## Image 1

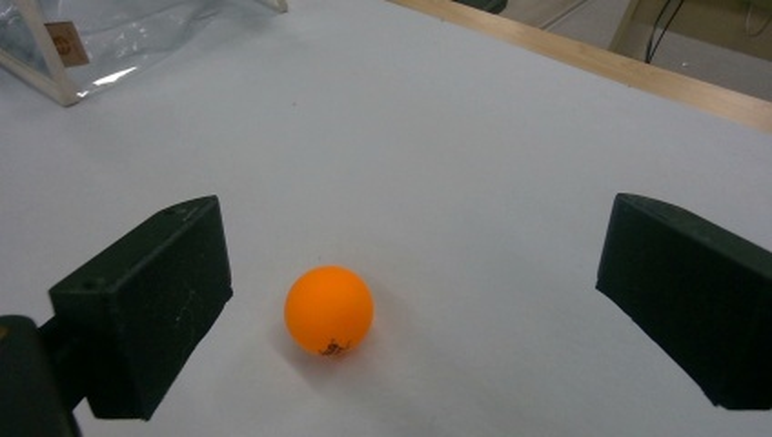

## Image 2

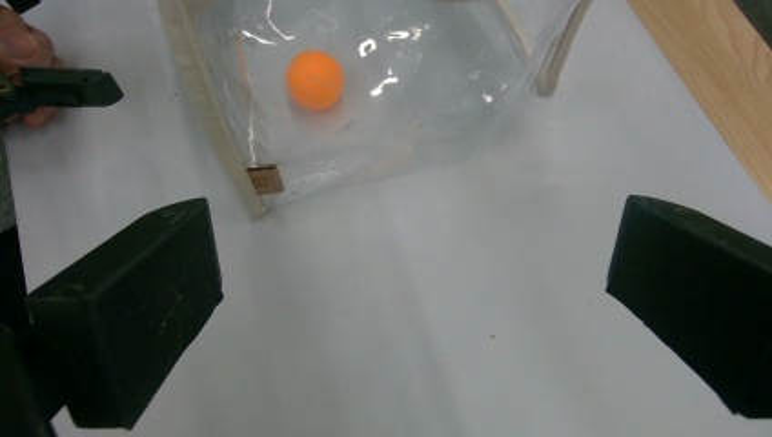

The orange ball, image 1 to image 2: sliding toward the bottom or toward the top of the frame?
toward the top
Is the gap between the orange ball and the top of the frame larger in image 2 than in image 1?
no
